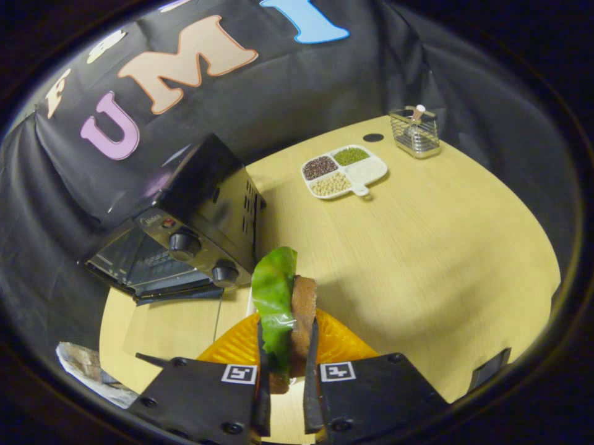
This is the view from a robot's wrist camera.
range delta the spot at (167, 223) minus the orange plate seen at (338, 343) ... 8.0cm.
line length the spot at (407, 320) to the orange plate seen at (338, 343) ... 14.7cm.
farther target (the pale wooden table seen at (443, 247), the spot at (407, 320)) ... The pale wooden table seen at (443, 247).
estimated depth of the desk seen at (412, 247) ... 23.2cm.
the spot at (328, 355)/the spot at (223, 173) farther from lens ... The spot at (223, 173).
